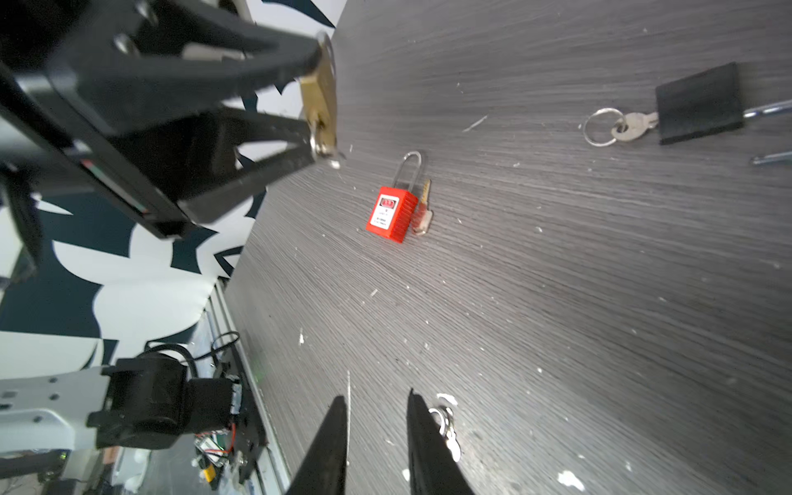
(1) Determine the left-right offset of the red padlock from the fingertips.
Solution: 1.6 centimetres right.
(2) What two moves in the plane normal to the approach direction would put the TCP in line with the key at (x=631, y=128)?
[A] 15.0 centimetres left / 7.4 centimetres up
[B] 15.0 centimetres right / 7.4 centimetres up
[C] 15.0 centimetres right / 7.4 centimetres down
[D] 15.0 centimetres left / 7.4 centimetres down
Solution: B
(3) how far in front of the tool tip is the key at (x=631, y=128), along the approach
[A] 3.6 centimetres
[B] 11.1 centimetres
[C] 6.3 centimetres
Solution: B
(4) What's the approach-axis offset to the red padlock from the fingertips?
[A] 18.7 centimetres
[B] 11.9 centimetres
[C] 4.8 centimetres
[D] 7.5 centimetres
Solution: A
